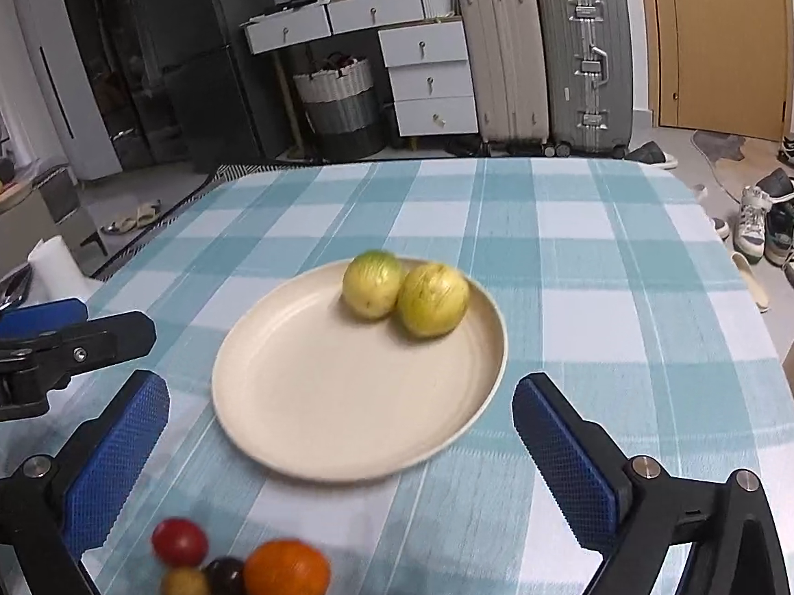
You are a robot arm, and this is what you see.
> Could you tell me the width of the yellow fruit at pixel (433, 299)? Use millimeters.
Approx. 45 mm
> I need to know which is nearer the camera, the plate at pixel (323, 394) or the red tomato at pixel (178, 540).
The red tomato
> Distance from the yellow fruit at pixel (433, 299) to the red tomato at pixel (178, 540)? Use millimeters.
Approx. 210 mm
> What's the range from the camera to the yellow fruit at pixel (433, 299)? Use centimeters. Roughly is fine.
Approx. 26 cm
